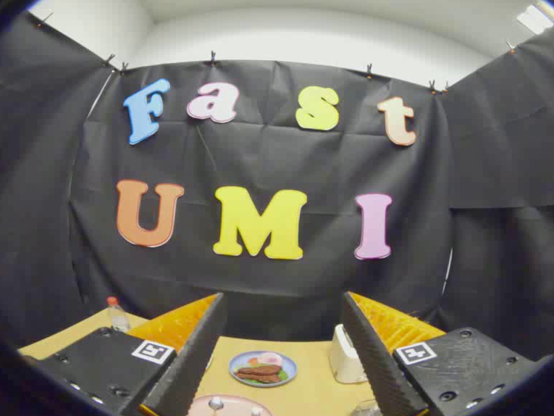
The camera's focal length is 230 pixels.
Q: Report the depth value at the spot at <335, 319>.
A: about 87.2 cm
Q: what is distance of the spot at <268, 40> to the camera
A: about 96.5 cm
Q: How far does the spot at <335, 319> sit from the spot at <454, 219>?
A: about 74.8 cm
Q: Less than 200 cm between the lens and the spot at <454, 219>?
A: yes
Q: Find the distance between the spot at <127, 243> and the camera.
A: about 84.5 cm
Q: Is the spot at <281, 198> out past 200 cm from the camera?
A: no
